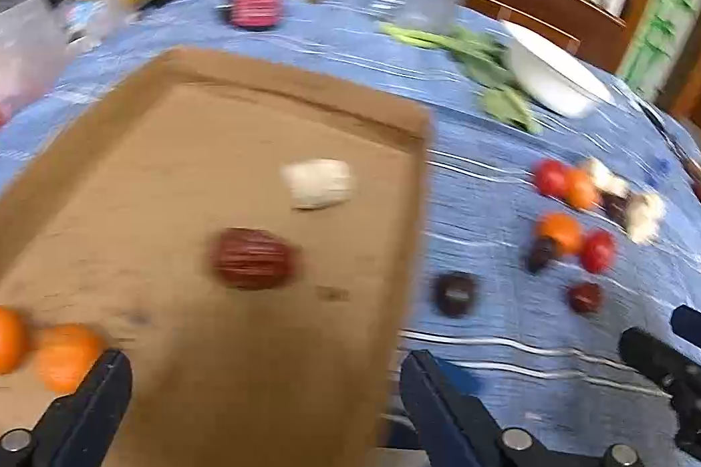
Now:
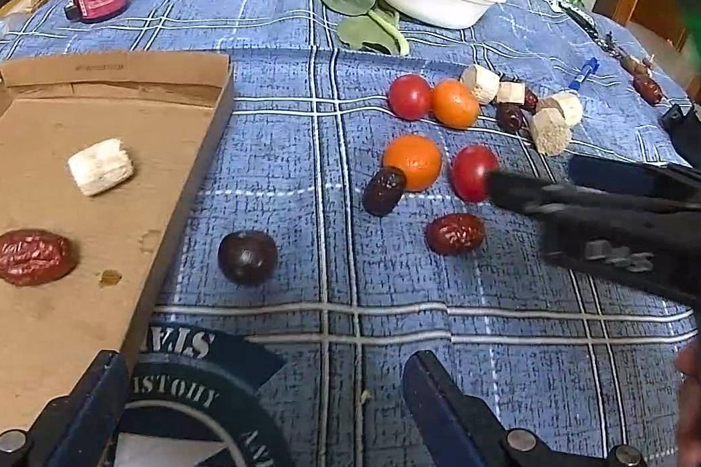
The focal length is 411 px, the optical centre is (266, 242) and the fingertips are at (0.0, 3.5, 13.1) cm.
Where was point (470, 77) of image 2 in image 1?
[586, 166]
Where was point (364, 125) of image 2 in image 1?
[517, 195]
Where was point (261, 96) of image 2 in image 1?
[434, 149]
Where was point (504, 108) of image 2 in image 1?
[608, 198]
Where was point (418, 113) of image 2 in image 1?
[556, 193]
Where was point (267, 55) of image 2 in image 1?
[435, 111]
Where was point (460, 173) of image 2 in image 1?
[589, 250]
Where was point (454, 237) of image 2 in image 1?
[583, 300]
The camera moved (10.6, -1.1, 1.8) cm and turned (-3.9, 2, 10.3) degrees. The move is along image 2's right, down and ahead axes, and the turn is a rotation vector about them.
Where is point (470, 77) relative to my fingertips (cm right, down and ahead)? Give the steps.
In image 1: (586, 166)
Lens distortion: too large to triangulate
Depth ≈ 26.4 cm
Right of the camera ≈ 15.4 cm
Down from the camera ≈ -12.5 cm
From the fingertips = (right, down, depth) - fingertips = (15.4, -12.5, 26.4) - (0.0, 3.5, 13.1) = (15.4, -16.0, 13.3) cm
Between the fingers? no
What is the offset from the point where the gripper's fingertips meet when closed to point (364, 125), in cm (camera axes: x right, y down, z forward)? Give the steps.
In image 1: (517, 195)
Lens distortion: too large to triangulate
Depth ≈ 25.3 cm
Right of the camera ≈ 6.3 cm
Down from the camera ≈ -7.5 cm
From the fingertips = (right, down, depth) - fingertips = (6.3, -7.5, 25.3) - (0.0, 3.5, 13.1) = (6.3, -11.0, 12.2) cm
Between the fingers? no
